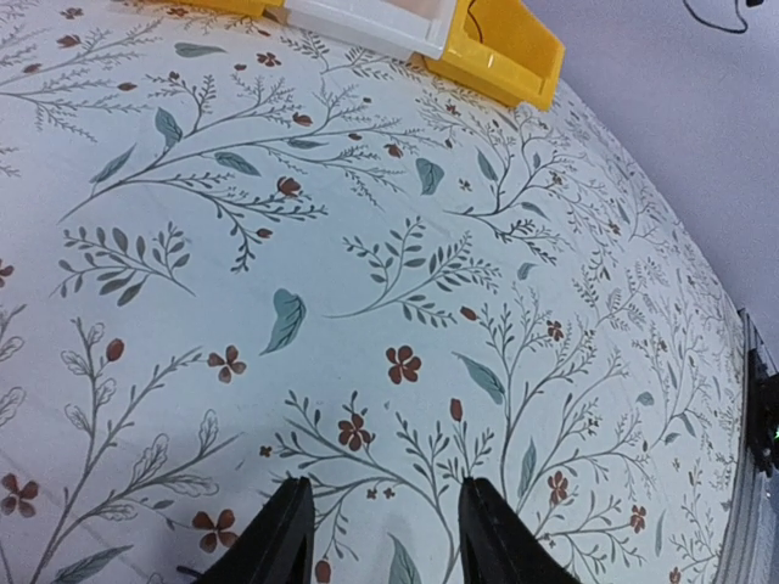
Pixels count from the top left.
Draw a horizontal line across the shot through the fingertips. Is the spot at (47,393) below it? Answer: No.
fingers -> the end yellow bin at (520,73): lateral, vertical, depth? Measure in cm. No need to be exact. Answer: Right by 11 centimetres, up by 12 centimetres, forward by 29 centimetres.
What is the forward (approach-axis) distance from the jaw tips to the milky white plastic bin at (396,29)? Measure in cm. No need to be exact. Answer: 25 centimetres.
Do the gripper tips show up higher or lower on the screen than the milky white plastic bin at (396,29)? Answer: Lower.
